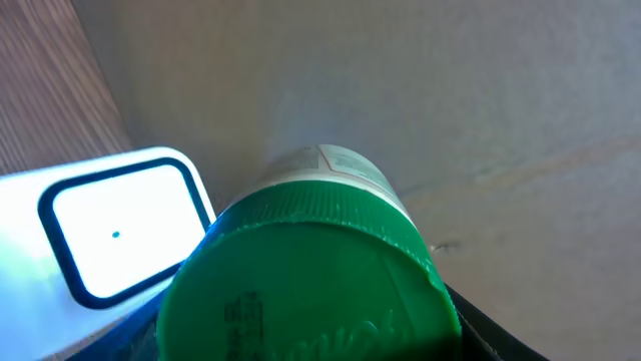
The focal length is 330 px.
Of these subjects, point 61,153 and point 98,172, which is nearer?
point 98,172

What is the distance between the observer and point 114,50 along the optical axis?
0.984 feet

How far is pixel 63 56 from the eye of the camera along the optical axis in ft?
0.874

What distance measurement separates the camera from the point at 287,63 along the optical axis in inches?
9.76

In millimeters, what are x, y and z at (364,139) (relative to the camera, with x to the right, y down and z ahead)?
(34, -29, 238)

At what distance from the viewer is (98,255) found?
17.3cm

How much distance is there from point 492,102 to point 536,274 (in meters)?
0.118

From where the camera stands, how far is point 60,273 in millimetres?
159

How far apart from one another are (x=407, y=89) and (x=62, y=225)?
21.7cm

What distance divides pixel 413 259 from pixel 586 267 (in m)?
0.211

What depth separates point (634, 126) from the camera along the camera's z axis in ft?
0.595

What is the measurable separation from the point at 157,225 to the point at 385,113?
166mm

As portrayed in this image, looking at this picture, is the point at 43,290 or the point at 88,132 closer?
the point at 43,290

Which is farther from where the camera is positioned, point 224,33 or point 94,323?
point 224,33

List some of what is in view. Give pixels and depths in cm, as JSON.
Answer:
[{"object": "cardboard wall", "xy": [451, 91], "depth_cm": 21.2}, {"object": "green cap", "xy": [311, 281], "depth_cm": 6.3}]

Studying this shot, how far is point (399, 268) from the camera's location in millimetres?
62

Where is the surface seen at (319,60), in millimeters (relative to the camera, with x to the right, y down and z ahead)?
(2, -87, 239)

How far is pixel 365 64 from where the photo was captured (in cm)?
22.8
